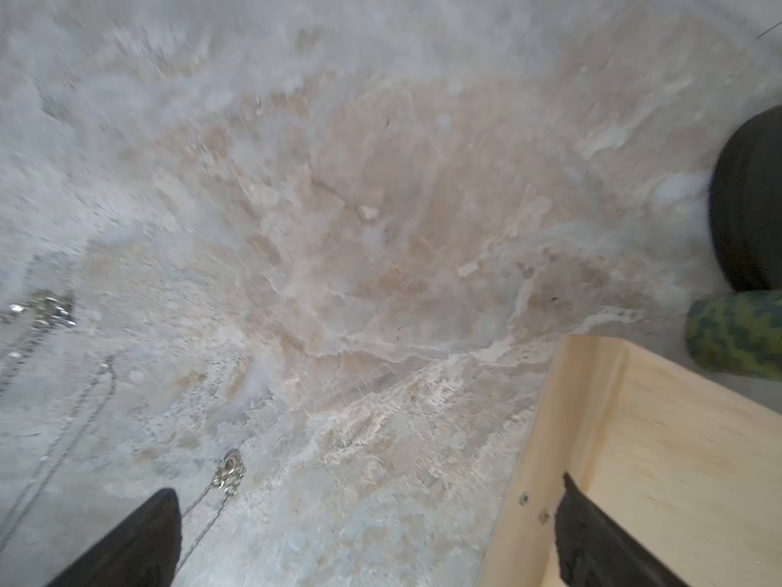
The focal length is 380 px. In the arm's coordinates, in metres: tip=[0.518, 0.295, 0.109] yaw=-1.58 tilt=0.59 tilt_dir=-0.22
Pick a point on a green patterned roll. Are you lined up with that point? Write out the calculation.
Green patterned roll: at (737, 340)
Spot straight below the gripper: (338, 426)
Offset right in the picture ≈ 0.186 m
Offset up in the picture ≈ 0.040 m
Picture right, in the arm's axes = (cos(yaw), sin(yaw)) = (cos(-1.58), sin(-1.58)) = (-0.009, -1.000)
Picture up, in the arm's axes = (-sin(yaw), cos(yaw)) = (1.000, -0.009)
Move = offset right × picture right + offset up × picture up = 0.186 × (-0.009, -1.000) + 0.040 × (1.000, -0.009) = (0.038, -0.186) m
New position = tip + move = (0.518, 0.295) + (0.038, -0.186) = (0.556, 0.109) m
Length of the move = √(0.038² + (-0.186)²) = 0.190 m
Lined up (within 0.02 m)? 0.190 ≥ 0.02, so no
